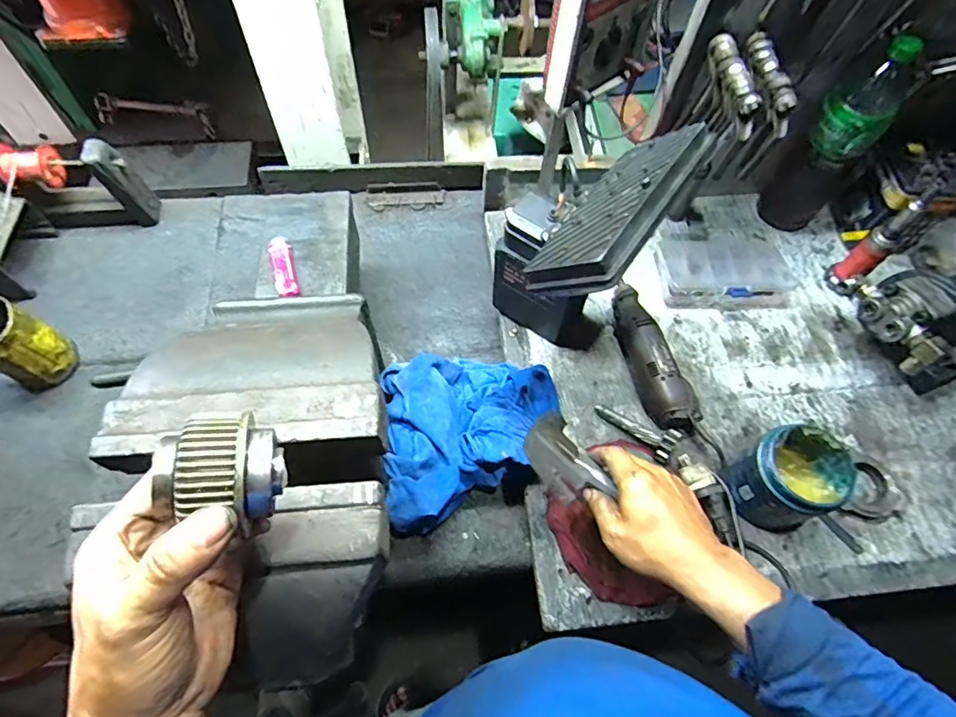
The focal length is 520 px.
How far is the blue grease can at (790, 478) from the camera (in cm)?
56.2
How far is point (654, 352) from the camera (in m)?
0.638
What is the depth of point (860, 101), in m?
0.595
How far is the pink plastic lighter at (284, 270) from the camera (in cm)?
57.8
